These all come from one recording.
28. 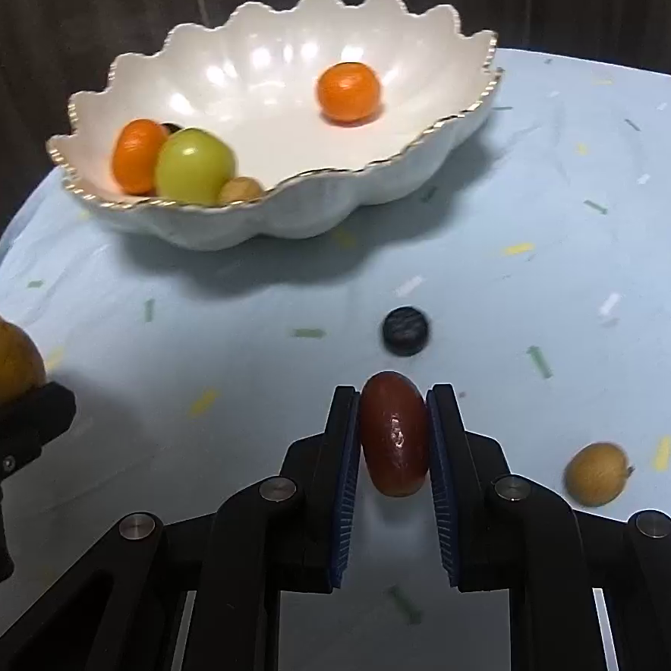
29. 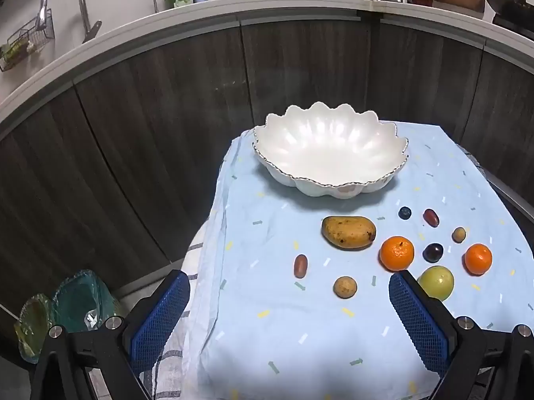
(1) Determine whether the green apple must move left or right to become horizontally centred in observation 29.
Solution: left
